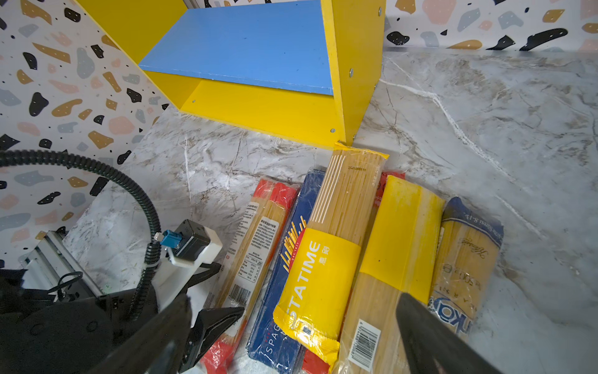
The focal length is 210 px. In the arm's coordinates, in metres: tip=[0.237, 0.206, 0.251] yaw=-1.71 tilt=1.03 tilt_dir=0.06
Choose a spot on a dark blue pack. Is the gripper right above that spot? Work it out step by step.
Dark blue pack: pixel (272, 348)
Going straight down, the gripper lands at: (341, 310)
Offset right in the picture: about -0.093 m
Offset up in the picture: about -0.038 m
Picture right, in the arm's axes = (cos(yaw), sin(yaw)) = (cos(-1.71), sin(-1.71)) = (-0.139, -0.990)
Picture up, in the arm's axes = (-sin(yaw), cos(yaw)) = (0.990, -0.139)
Move = offset right * picture right + offset up * picture up = -0.093 * (-0.139, -0.990) + (-0.038) * (0.990, -0.139) = (-0.025, 0.097) m
Goal = tip + move = (0.237, 0.206) + (-0.025, 0.097) = (0.212, 0.303) m
Length of the move = sqrt((-0.025)^2 + 0.097^2) = 0.100 m
Lined up (within 0.02 m)? 0.100 >= 0.02, so no
